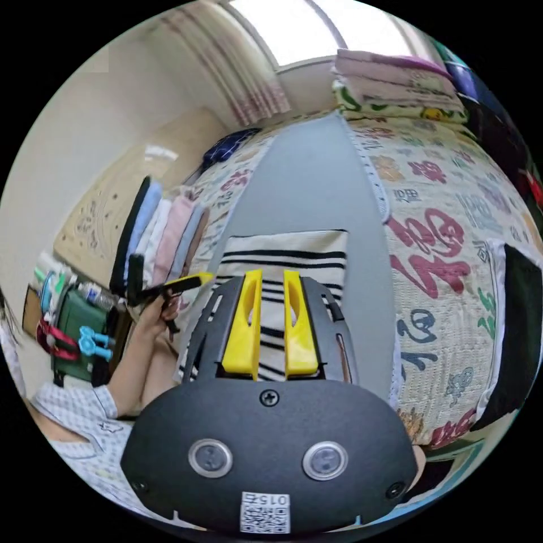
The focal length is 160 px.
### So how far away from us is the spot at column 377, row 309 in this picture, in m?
0.36

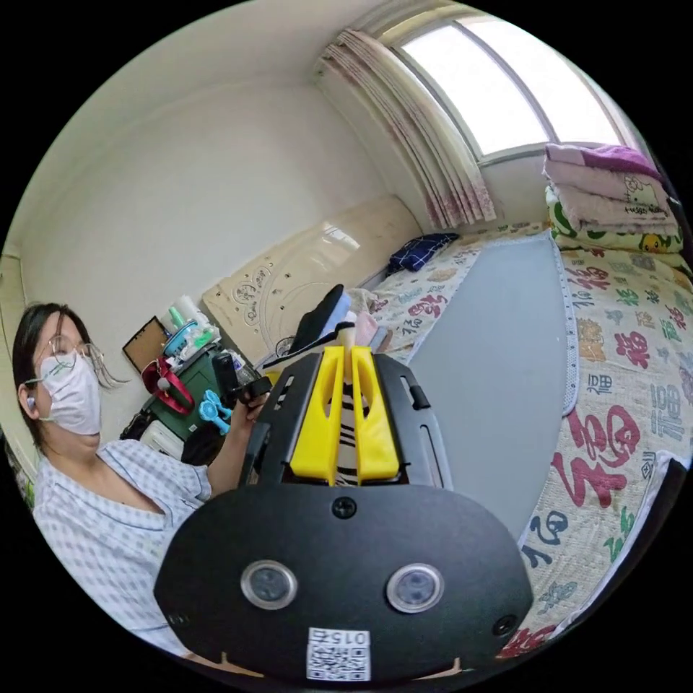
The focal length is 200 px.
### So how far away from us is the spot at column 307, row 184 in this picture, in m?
2.05

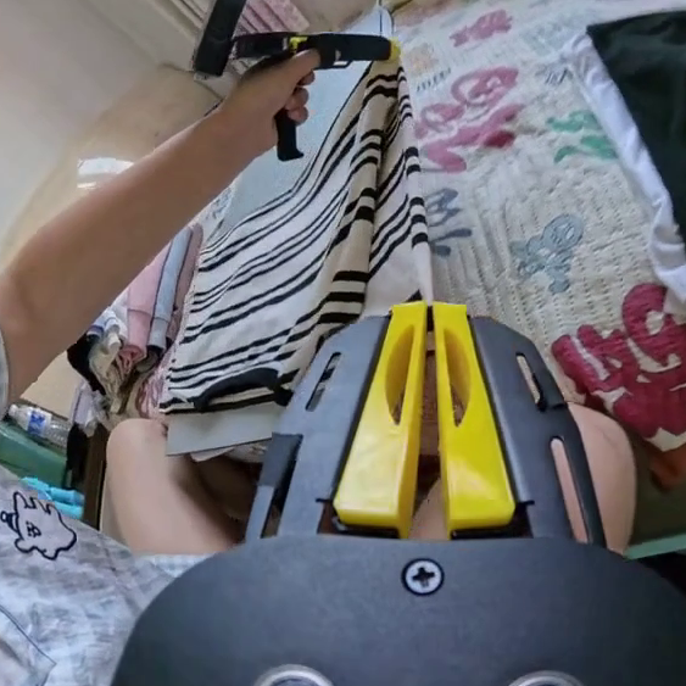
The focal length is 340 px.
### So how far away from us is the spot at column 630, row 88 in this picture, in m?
0.32

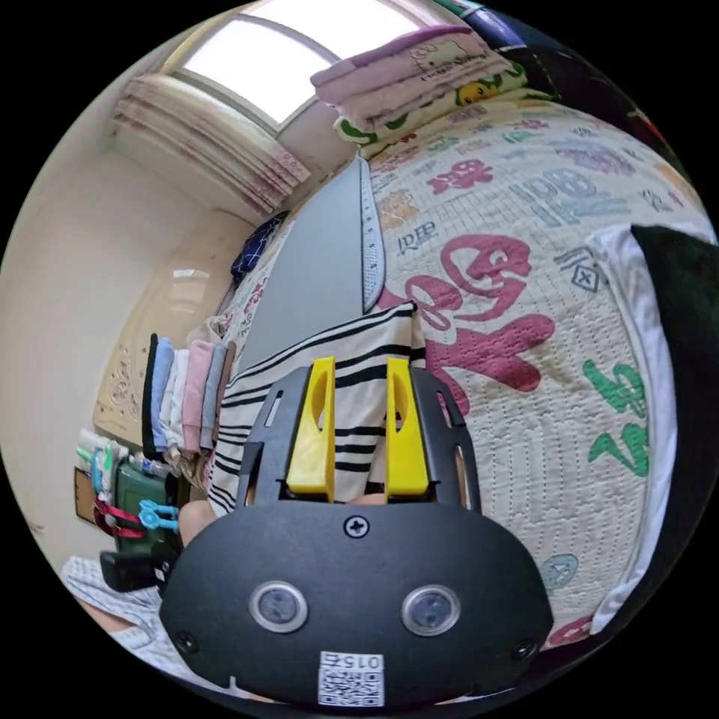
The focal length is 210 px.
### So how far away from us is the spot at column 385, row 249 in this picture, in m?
0.55

